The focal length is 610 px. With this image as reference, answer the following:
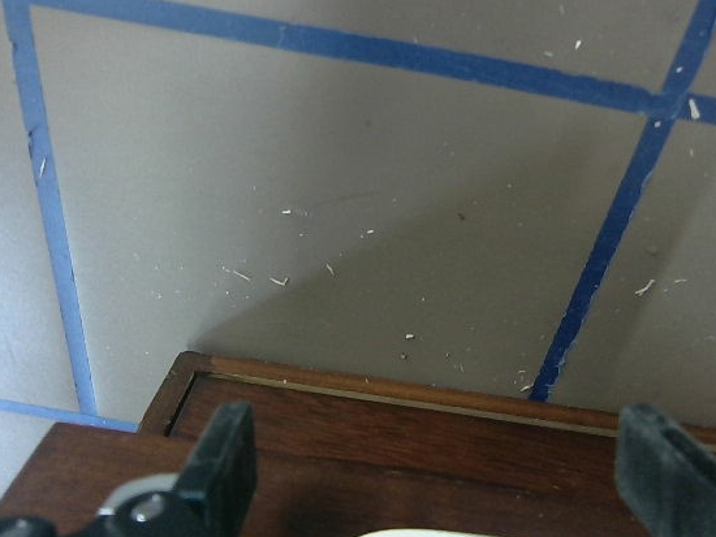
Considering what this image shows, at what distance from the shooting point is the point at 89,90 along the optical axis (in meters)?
0.241

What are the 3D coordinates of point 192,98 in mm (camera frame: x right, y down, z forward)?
(-64, -66, 237)

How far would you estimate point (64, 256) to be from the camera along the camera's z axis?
11.47 inches

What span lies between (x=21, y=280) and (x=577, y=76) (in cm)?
26.9

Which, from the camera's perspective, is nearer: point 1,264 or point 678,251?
point 678,251

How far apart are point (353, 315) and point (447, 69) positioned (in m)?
0.124

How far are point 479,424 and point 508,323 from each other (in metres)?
0.053

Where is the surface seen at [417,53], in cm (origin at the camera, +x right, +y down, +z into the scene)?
(2.1, -7.7, 21.5)

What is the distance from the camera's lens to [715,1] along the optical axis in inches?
7.55

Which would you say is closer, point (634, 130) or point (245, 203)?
point (634, 130)

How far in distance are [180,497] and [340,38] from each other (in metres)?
0.166

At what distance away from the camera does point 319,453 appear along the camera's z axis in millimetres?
273

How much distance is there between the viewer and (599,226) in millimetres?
245

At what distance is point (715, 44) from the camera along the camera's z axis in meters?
0.199

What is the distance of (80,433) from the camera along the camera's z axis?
0.248m

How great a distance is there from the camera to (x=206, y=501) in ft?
0.360

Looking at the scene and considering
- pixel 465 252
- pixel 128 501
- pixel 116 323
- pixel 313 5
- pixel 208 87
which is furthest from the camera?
pixel 116 323

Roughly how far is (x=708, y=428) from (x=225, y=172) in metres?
0.265

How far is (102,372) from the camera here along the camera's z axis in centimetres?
33.5

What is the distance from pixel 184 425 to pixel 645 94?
0.767 feet

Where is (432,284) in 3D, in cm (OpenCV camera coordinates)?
(3.4, 0.7, 27.3)

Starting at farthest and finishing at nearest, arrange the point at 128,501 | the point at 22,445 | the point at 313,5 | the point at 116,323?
the point at 22,445 > the point at 116,323 > the point at 313,5 > the point at 128,501
